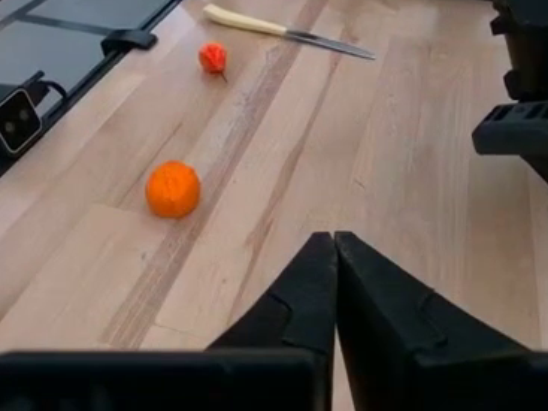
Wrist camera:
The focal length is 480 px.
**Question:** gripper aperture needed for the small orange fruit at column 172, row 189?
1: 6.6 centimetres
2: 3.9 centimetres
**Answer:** 2

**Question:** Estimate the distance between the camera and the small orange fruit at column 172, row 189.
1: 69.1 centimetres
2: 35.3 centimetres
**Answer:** 2

